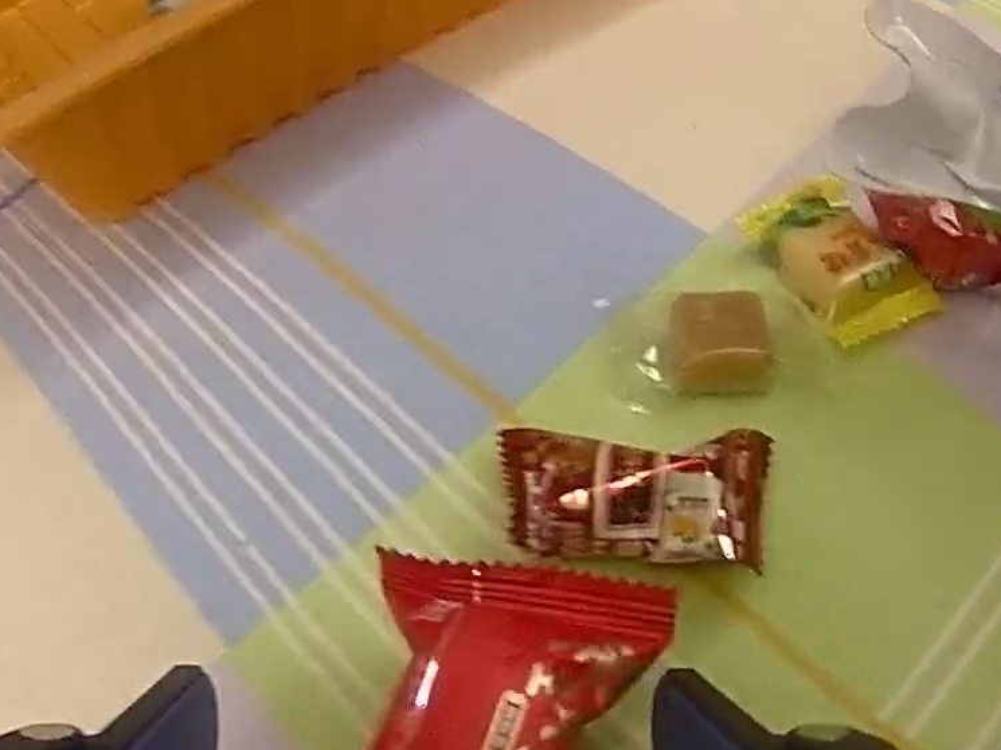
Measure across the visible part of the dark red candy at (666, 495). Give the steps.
Real size: about 4.9 cm
Opposite edges: (504, 487), (762, 501)
Size in the image = sqrt((762 - 504)^2 + (501 - 487)^2) = 258 px
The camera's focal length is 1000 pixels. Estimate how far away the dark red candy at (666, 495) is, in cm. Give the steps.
Distance = focal length * real size / size in the image = 1000 * 4.9 / 258 = 19.0 cm
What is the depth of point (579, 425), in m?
0.211
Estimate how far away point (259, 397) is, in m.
0.230
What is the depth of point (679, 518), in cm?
18.0
